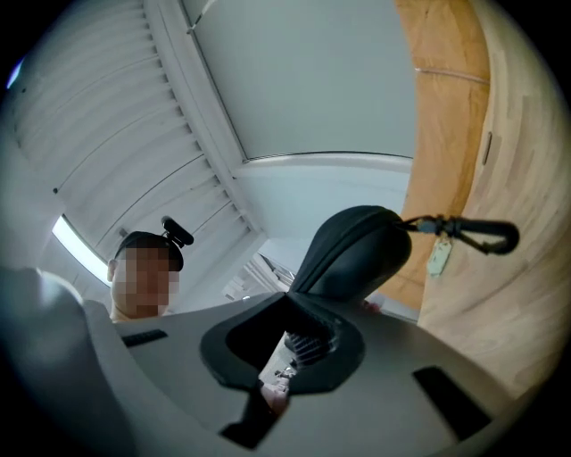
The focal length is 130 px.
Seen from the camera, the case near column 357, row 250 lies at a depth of 9 centimetres.
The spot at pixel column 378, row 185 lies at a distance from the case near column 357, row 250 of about 71 centimetres.
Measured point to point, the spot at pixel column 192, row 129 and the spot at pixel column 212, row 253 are 160 centimetres apart.
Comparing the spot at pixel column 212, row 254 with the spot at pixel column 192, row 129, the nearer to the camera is the spot at pixel column 192, row 129.
